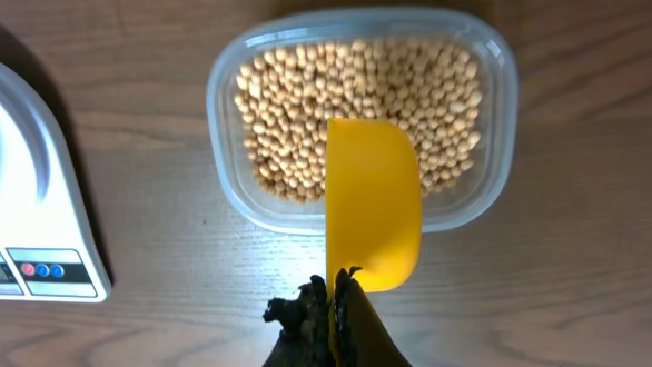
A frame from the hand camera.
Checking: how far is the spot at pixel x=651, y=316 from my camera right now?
Around 297 mm.
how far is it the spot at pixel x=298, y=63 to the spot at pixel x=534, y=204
Around 203 mm.
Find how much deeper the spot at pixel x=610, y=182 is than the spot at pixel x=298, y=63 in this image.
Around 63 mm.
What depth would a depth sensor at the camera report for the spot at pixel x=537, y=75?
Around 240 mm.
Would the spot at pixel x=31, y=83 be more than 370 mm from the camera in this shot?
No.
